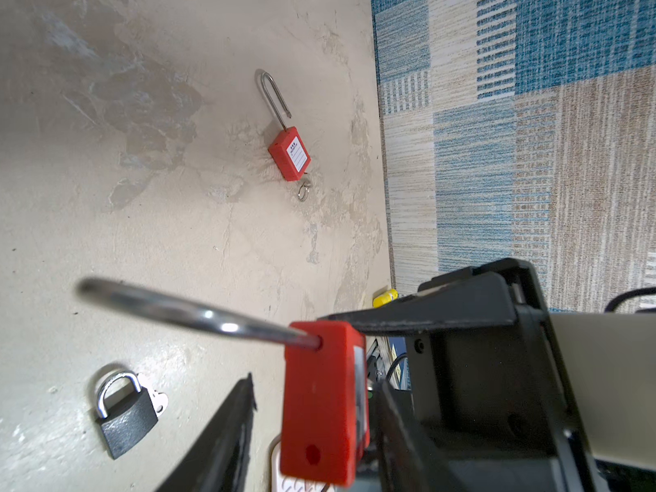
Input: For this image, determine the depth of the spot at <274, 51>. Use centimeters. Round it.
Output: 31 centimeters
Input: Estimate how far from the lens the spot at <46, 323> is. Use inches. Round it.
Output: 6 inches
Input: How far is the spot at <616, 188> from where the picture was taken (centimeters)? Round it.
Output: 50 centimeters
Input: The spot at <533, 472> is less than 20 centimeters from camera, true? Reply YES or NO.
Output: YES
